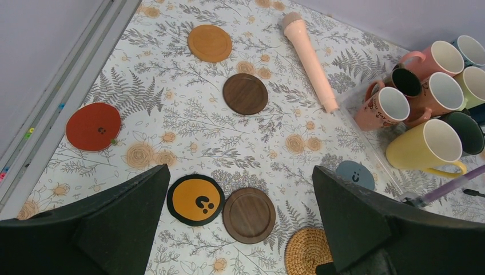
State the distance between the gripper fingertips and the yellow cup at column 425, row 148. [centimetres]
42 centimetres away.

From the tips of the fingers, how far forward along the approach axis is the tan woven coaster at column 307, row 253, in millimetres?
About 37 millimetres, forward only.

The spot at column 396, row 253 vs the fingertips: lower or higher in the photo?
The spot at column 396, row 253 is lower in the photo.

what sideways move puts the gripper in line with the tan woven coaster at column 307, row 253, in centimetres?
Close to 11 centimetres right.

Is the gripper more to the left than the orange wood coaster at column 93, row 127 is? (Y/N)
N

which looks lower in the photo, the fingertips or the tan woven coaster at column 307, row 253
The tan woven coaster at column 307, row 253 is lower in the photo.

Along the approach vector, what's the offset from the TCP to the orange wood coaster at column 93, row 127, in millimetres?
188 millimetres or so.

